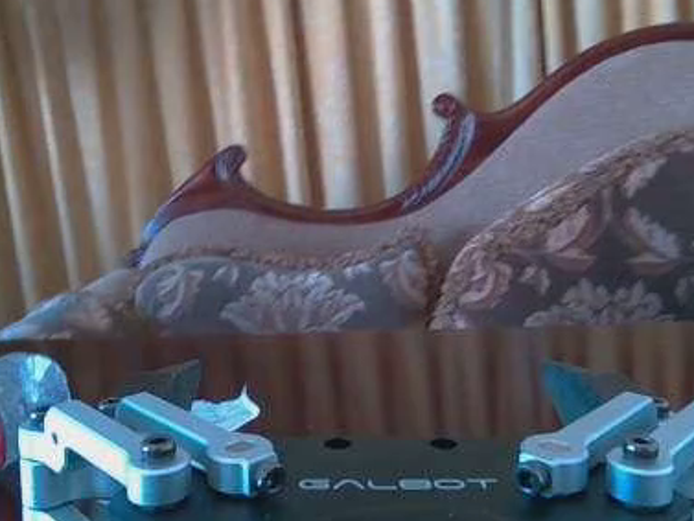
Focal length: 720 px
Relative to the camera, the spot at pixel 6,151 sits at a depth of 2557mm.
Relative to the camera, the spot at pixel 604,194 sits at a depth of 1439mm.
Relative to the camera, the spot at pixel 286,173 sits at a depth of 2396mm.
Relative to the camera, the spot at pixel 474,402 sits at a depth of 490mm.
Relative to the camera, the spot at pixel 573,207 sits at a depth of 1465mm.
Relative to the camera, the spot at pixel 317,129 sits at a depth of 2339mm.
